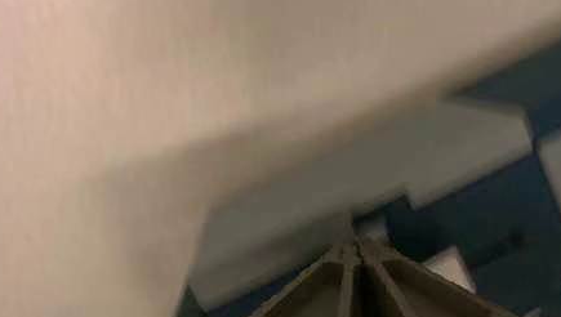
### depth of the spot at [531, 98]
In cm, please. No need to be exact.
It's about 15 centimetres away.

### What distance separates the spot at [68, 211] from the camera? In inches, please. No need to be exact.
Somewhere near 9 inches.

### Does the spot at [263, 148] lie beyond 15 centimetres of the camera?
Yep

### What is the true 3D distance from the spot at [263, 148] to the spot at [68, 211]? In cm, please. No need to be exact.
8 centimetres or so.

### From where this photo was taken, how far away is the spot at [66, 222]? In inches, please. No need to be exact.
Its depth is about 9 inches.

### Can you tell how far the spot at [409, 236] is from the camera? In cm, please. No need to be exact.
Roughly 15 centimetres.

